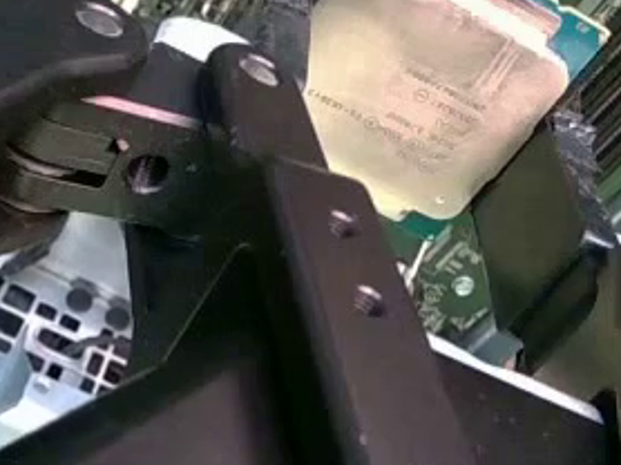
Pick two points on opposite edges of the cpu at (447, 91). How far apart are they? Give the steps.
Physical size ≈ 4.2 cm
Endpoints: (311, 7), (524, 139)
Apparent size = √((524 - 311)² + (139 - 7)²) = 251 px
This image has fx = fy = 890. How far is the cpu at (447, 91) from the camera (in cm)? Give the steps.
Depth = focal length × physical size / apparent size = 890 × 4.2 / 251 = 14.9 cm
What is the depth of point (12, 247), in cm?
9.8
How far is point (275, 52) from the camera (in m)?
0.123
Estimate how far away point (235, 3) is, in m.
0.263
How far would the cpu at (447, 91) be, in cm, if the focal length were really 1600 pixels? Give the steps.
Depth = focal length × physical size / apparent size = 1600 × 4.2 / 251 = 26.8 cm
